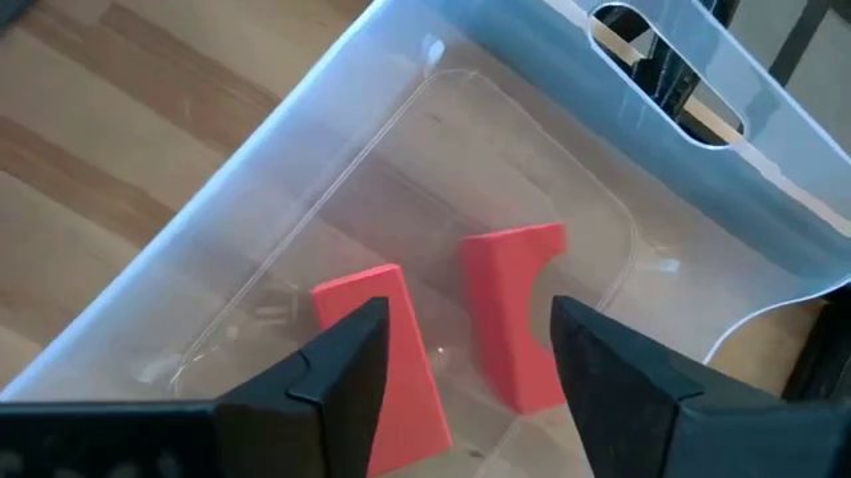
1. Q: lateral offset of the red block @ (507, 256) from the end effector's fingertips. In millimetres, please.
17 to the right
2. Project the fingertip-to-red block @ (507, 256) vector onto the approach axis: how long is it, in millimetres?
55
